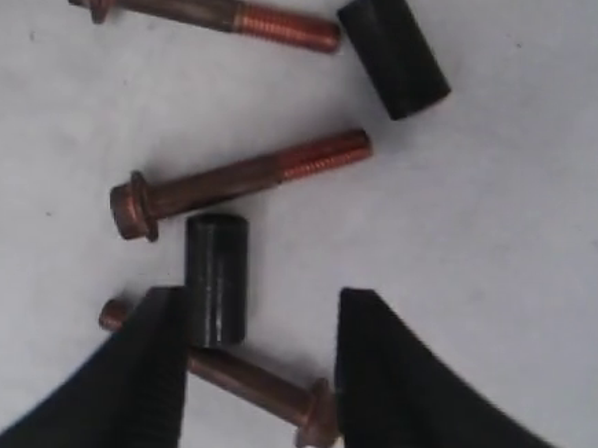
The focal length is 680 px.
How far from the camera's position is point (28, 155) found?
193mm

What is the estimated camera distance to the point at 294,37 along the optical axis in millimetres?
181

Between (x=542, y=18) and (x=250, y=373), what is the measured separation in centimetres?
12.8

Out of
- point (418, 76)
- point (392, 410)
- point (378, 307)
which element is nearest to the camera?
point (392, 410)

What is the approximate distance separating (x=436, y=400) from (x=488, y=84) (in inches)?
5.06

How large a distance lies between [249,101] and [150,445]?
120 millimetres

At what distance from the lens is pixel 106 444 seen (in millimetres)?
72

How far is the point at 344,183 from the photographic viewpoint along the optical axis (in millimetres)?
196

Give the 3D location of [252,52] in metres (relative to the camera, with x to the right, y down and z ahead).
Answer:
(-0.013, -0.049, 0.190)

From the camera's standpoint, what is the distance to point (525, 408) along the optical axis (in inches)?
8.08

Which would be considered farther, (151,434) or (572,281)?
(572,281)

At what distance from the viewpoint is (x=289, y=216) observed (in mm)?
197

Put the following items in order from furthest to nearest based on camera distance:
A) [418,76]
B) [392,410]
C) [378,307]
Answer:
[418,76], [378,307], [392,410]

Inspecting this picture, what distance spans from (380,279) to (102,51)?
0.104 m

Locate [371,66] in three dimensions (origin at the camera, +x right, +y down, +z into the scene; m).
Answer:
(0.019, -0.041, 0.177)

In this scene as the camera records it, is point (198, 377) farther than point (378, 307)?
Yes

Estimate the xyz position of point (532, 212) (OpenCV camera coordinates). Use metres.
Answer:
(0.065, -0.004, 0.197)

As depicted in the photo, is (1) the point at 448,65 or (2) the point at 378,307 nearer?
(2) the point at 378,307

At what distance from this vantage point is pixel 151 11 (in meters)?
0.177

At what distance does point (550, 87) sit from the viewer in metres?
0.192

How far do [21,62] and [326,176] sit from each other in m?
0.094

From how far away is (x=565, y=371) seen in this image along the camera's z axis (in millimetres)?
204

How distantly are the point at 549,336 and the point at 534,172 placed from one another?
0.047 metres
